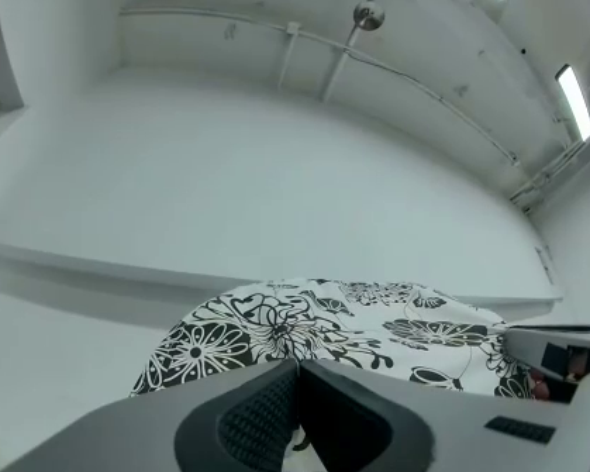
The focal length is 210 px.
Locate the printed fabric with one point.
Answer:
(323,317)

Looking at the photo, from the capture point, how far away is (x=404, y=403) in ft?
0.180

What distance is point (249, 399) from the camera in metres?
0.063

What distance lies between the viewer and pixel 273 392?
73mm

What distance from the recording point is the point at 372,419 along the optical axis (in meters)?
0.052

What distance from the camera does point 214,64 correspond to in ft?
3.475

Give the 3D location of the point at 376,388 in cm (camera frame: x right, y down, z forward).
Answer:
(3.2, 5.8, 6.7)

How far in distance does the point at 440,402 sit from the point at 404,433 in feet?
0.074

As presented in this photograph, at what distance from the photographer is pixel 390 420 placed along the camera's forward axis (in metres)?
0.047

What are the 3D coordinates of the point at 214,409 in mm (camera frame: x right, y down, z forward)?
(-27, 56, 54)

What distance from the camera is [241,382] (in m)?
0.073

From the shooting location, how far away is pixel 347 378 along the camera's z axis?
0.075 metres
